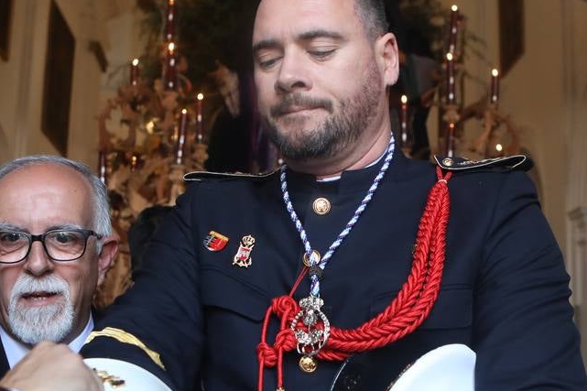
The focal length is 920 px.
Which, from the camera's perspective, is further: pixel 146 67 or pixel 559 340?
pixel 146 67

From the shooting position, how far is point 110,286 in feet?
15.0

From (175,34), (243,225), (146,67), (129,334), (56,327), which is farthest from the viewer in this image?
(146,67)

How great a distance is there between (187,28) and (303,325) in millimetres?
5422

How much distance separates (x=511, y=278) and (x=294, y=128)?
1.38 feet

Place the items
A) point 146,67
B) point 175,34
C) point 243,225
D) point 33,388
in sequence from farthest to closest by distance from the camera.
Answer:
point 146,67, point 175,34, point 243,225, point 33,388

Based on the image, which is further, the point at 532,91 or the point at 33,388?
the point at 532,91

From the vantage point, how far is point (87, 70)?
17732 millimetres

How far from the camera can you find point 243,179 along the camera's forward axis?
1.77 m

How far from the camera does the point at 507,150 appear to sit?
15.6ft

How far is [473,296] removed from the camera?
4.73ft

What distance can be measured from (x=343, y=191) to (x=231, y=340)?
334 mm

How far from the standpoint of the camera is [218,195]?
172cm

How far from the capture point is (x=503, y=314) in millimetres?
1333

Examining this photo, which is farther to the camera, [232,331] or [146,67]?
[146,67]

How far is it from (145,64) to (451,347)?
553 cm

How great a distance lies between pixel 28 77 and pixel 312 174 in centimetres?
1211

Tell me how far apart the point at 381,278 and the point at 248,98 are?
138 inches

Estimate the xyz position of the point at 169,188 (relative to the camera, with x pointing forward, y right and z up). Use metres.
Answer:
(4.57, -0.61, 0.03)

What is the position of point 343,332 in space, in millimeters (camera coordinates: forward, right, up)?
(1410, 78, -213)

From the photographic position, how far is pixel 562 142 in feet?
36.7

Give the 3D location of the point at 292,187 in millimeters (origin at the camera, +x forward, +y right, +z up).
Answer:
(1698, -1, 14)

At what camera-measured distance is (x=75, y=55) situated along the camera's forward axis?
16.6m
